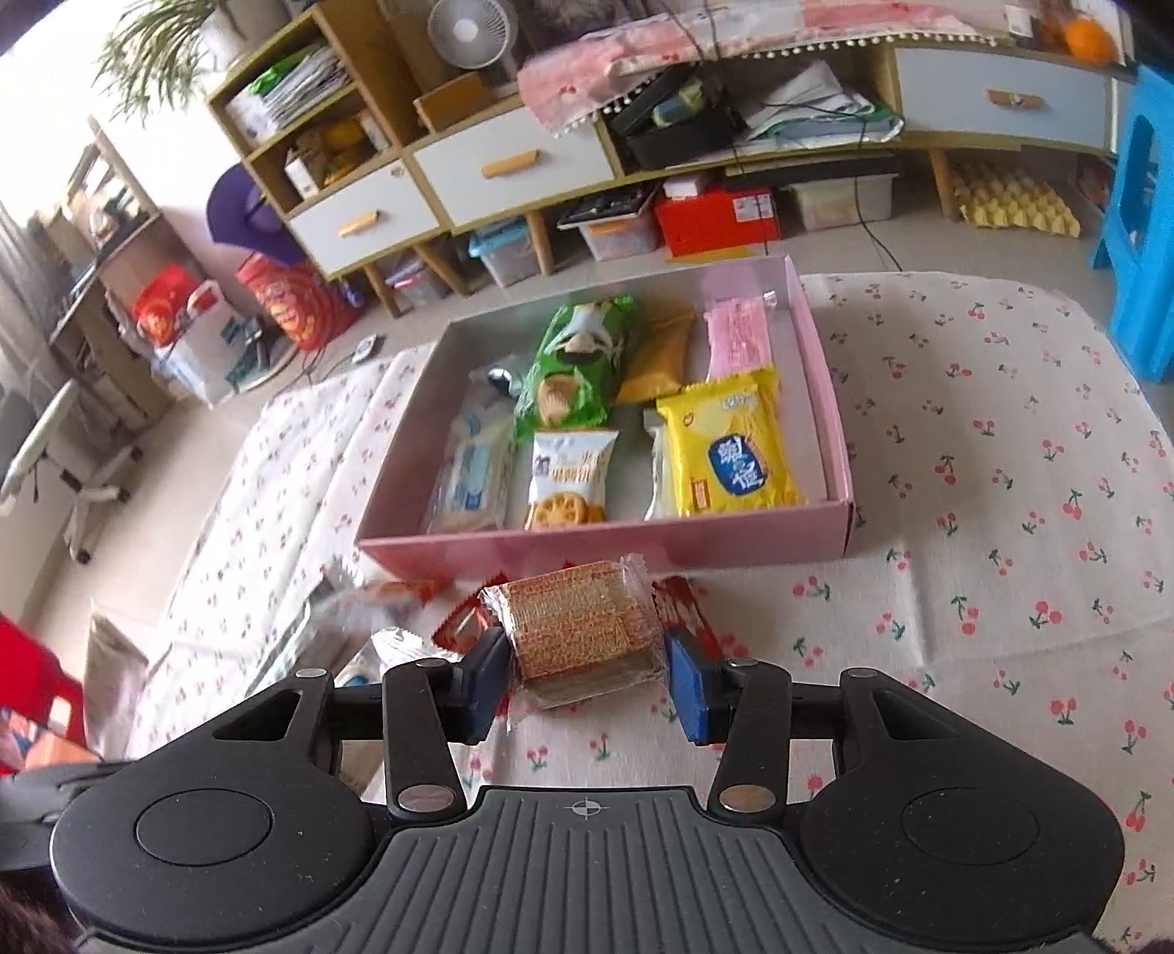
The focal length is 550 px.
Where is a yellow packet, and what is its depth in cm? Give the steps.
Position in the image: (727, 459)
Edge pixels: (671, 458), (780, 436)
Apparent span = √((780 - 671)² + (458 - 436)²) = 111 px
Actual span ≈ 5.3 cm
Distance = focal length × actual span / apparent span = 550 × 5.3 / 111 = 26.3 cm
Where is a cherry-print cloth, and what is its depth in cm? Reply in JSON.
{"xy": [1004, 577], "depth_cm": 19.7}
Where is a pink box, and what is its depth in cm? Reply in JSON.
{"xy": [813, 531], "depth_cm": 22.0}
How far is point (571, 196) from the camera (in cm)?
95.3
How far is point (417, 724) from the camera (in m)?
0.073
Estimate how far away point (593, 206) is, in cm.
98.2
